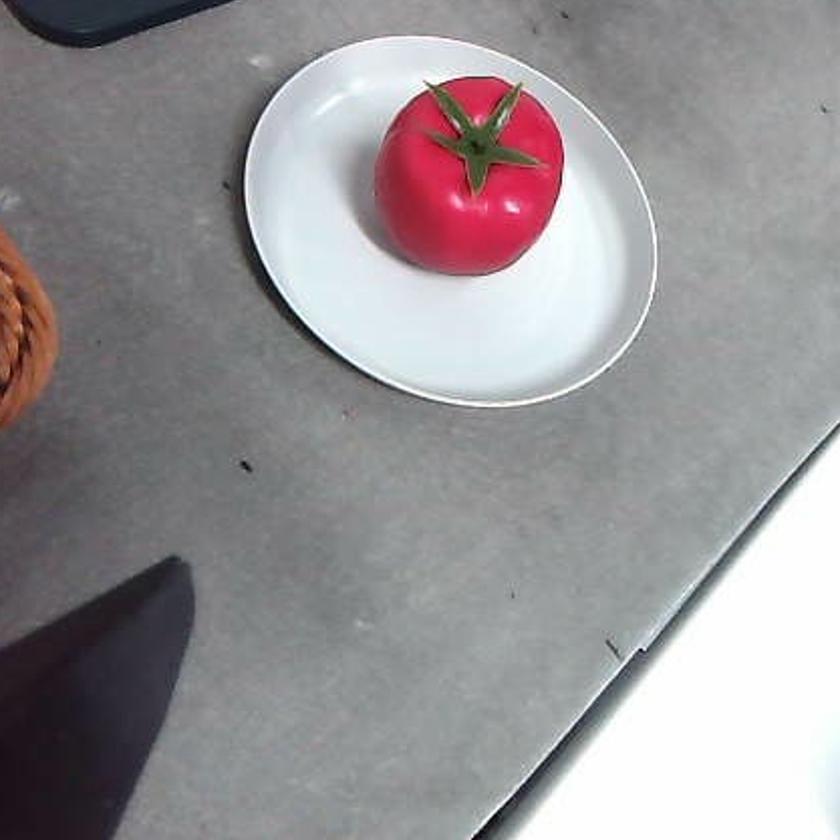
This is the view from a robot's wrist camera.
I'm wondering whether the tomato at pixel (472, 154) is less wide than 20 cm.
Yes.
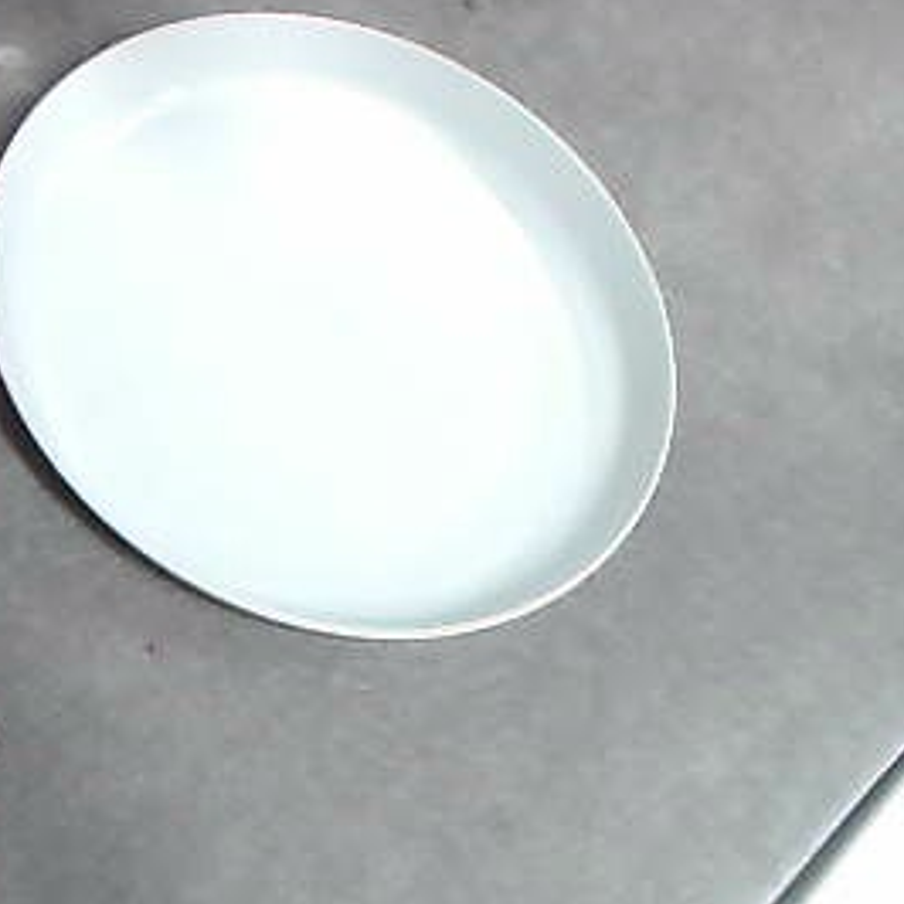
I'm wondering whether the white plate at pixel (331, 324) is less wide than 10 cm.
No.
